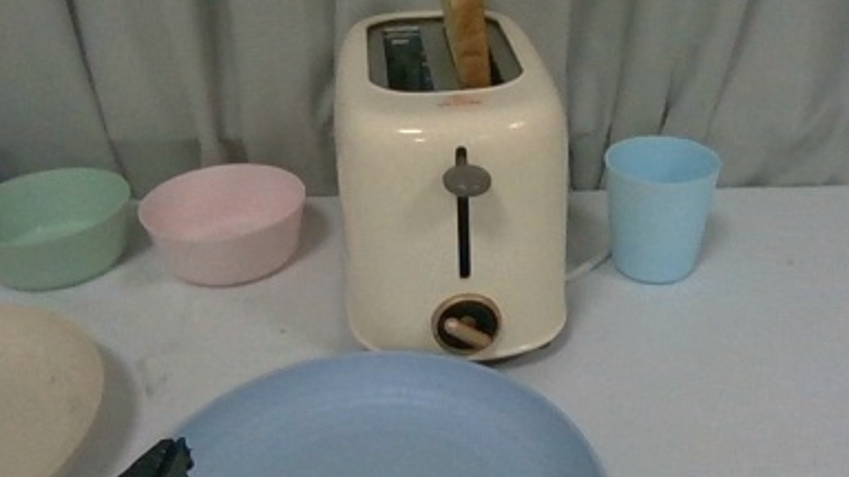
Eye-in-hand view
How long is the toaster physically?
Answer:
18.9 centimeters
Grasp planning: width of the toaster?
Answer:
12.6 centimeters
How much does the blue cup measure along its longest side?
Answer:
10.3 centimeters
Measure the width of the blue cup from the image.
Answer:
6.4 centimeters
